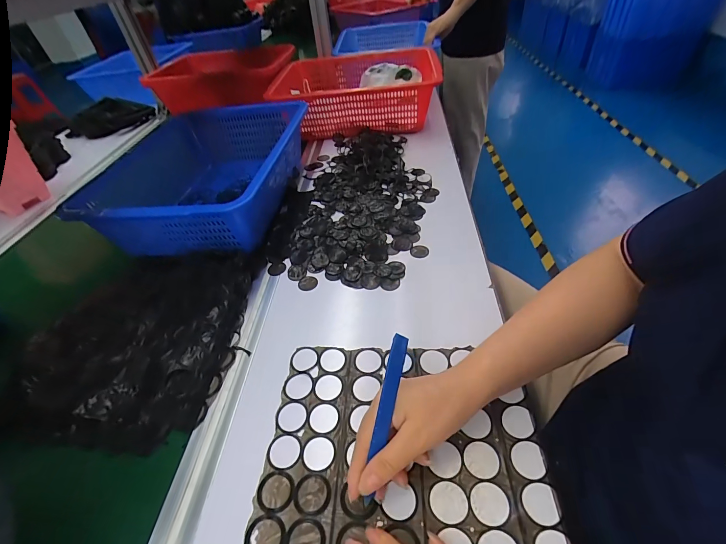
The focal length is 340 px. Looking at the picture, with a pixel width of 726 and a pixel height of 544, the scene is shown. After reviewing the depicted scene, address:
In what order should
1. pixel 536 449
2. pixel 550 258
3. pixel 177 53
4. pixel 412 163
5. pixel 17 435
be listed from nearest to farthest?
pixel 536 449 < pixel 17 435 < pixel 412 163 < pixel 177 53 < pixel 550 258

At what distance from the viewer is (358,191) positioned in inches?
24.94

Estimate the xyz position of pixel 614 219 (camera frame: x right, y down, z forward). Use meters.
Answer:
(1.200, -0.249, 1.608)

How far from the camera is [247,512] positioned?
29.1 cm

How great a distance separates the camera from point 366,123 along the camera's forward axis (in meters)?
0.771

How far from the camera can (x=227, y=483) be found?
30.8 centimetres

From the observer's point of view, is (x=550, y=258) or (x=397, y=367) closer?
(x=397, y=367)

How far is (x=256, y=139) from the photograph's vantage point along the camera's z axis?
28.60 inches

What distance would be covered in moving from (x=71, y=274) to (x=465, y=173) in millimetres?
1552

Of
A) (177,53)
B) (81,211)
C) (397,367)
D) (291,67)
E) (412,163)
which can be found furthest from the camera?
(177,53)

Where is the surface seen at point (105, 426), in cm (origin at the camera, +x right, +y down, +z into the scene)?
(-27.8, 16.7, 36.4)

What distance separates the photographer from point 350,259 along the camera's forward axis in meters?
0.507

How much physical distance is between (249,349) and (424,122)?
0.631 meters

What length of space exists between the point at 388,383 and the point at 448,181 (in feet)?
1.531

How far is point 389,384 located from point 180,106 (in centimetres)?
102.4

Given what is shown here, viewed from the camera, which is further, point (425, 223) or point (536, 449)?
point (425, 223)

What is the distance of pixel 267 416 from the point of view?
1.148ft

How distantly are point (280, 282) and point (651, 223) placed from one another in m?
0.428

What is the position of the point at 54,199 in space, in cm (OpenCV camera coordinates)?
(-65.7, -15.5, 72.0)

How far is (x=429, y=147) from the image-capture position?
0.738 meters

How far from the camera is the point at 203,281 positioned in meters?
0.480

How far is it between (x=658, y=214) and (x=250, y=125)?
27.44 inches

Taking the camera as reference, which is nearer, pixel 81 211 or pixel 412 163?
pixel 81 211
